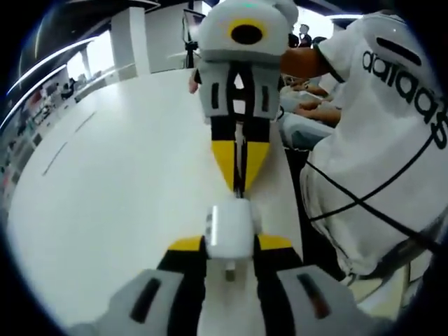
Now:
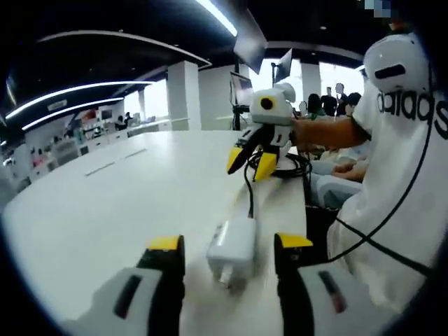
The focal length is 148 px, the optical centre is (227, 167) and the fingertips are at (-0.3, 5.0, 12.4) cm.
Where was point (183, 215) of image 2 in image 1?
[159, 186]
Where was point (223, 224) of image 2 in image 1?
[212, 212]
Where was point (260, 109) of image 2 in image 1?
[227, 43]
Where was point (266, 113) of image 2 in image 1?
[243, 48]
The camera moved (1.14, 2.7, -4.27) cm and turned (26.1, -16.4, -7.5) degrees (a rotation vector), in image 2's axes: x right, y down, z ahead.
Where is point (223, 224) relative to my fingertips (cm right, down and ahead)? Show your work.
Match in image 1: (212, 212)
Lens distortion: small
With the camera's turn undone = (212, 212) rotated by (-26.1, 16.4, 7.5) degrees = (244, 306)
Shift in y = 306 - 224 = 82 px
Pixels from centre = 306 - 167 = 139 px
Depth = (focal length · move down - pixels from centre · move ahead) / shift = (148 · 2.7 - 139 · (-4.27)) / 82 = (399.6 - (-593.53)) / 82 = 993.13 / 82 = 12.1 cm
Right of the camera ≈ -0.3 cm
Down from the camera ≈ 4.9 cm
Offset = (right, down, depth) - fingertips = (-0.3, 4.9, 12.1) - (-0.3, 5.0, 12.4) = (0.0, -0.1, -0.3) cm
Between the fingers? yes
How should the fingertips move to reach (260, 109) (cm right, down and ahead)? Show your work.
Match in image 1: (227, 43)
Lens distortion: too large to triangulate
Estimated depth ≈ 24.5 cm
Right of the camera ≈ 5.8 cm
Down from the camera ≈ -10.4 cm
Offset = (right, down, depth) - fingertips = (5.8, -10.4, 24.5) - (-0.3, 5.0, 12.4) = (6.1, -15.4, 12.1) cm
Between the fingers? no
